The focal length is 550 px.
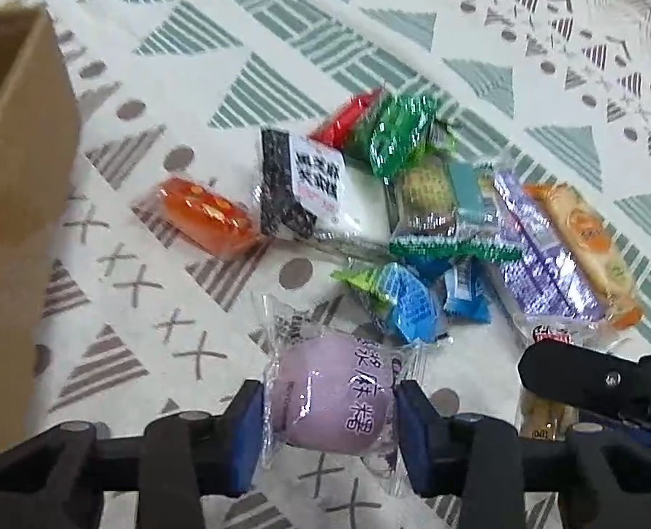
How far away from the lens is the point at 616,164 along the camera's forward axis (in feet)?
1.213

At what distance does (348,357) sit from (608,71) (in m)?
0.468

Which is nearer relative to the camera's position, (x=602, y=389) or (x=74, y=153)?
(x=602, y=389)

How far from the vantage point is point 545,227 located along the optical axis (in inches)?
10.91

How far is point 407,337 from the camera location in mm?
223

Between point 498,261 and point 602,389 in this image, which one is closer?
point 602,389

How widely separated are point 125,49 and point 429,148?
0.205m

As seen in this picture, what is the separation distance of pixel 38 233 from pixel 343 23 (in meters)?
0.286

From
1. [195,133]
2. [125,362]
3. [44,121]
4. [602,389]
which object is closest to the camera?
[602,389]

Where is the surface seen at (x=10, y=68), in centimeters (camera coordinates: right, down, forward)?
(-14.5, -9.0, 20.8)

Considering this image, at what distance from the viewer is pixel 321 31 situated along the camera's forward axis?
375mm

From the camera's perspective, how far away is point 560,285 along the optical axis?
259 mm

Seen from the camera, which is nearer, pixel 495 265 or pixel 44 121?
pixel 44 121

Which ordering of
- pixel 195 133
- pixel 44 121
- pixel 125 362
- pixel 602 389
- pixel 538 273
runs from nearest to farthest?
1. pixel 602 389
2. pixel 44 121
3. pixel 125 362
4. pixel 538 273
5. pixel 195 133

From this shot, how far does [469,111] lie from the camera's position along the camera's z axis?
35.6 centimetres

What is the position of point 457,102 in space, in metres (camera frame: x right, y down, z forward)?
(0.092, -0.113, 0.360)

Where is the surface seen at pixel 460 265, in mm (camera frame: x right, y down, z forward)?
(64, 1, 251)

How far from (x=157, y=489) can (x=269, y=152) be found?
0.669 feet

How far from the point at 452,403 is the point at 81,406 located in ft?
0.528

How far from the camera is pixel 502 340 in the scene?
0.855 feet

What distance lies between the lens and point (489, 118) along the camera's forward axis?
1.180ft

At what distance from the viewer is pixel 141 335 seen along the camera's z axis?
22.9 cm

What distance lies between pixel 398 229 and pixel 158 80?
177 millimetres
